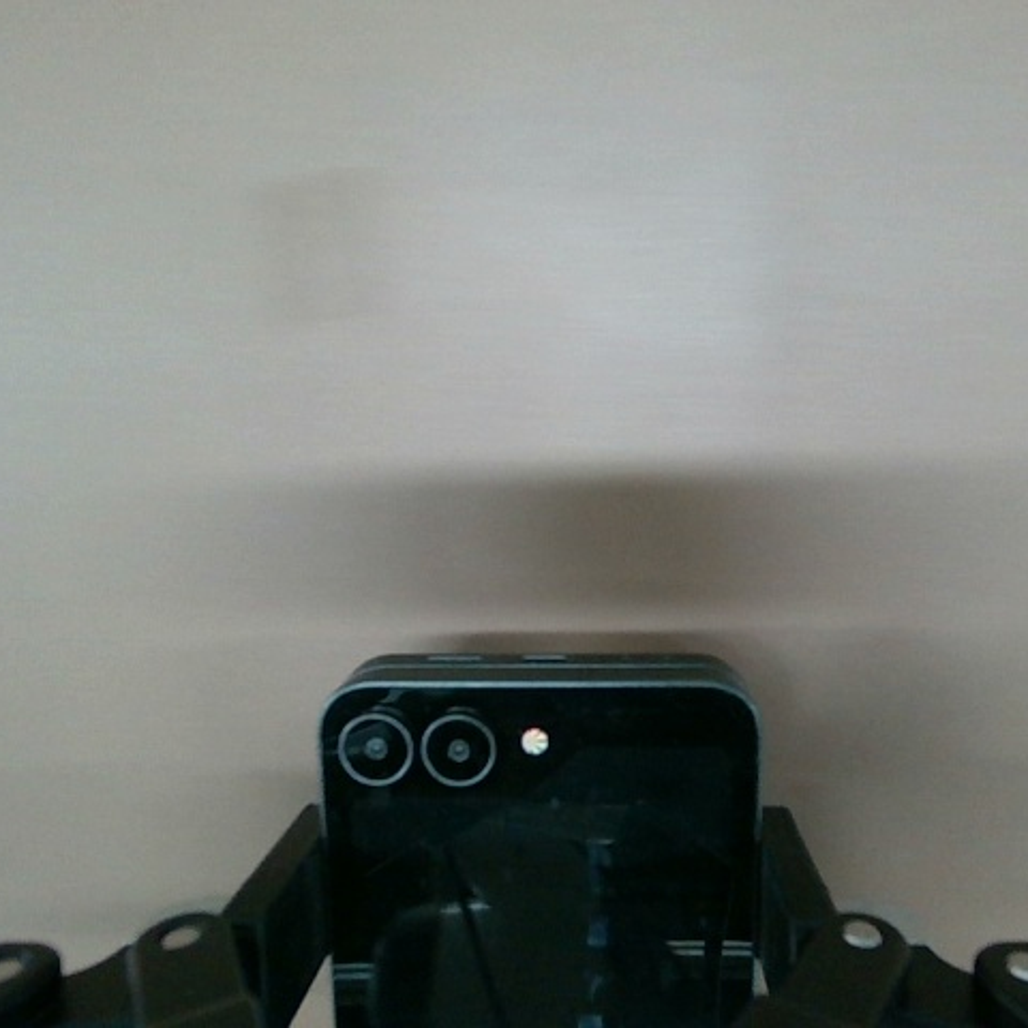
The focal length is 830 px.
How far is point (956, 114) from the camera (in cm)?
16.1
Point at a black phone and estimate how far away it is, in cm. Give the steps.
Position in the image: (540, 819)
Edges: (326, 841), (757, 841)
Span in the image = 757 − 326 = 431 px
True span ≈ 6.9 cm
Distance = focal length × true span / span in the image = 830 × 6.9 / 431 = 13.3 cm
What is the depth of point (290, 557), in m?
0.181
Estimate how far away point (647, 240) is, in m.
0.167
